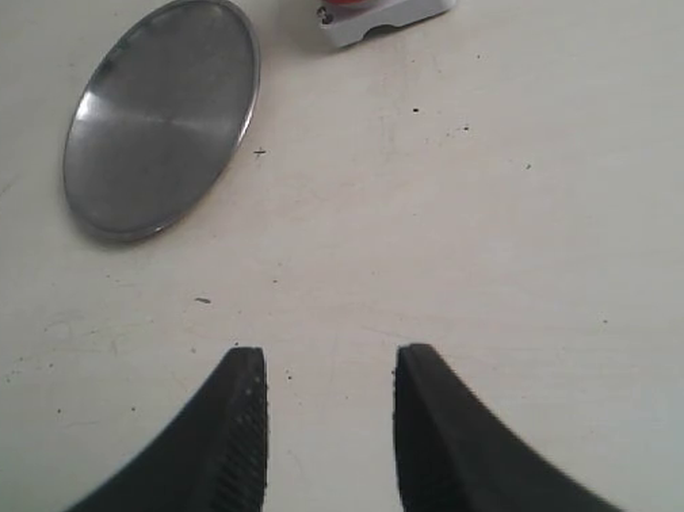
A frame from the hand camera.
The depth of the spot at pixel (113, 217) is 50.8 cm.
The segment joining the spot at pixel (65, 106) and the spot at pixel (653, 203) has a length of 51.3 cm.
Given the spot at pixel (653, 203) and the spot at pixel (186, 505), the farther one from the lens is the spot at pixel (653, 203).
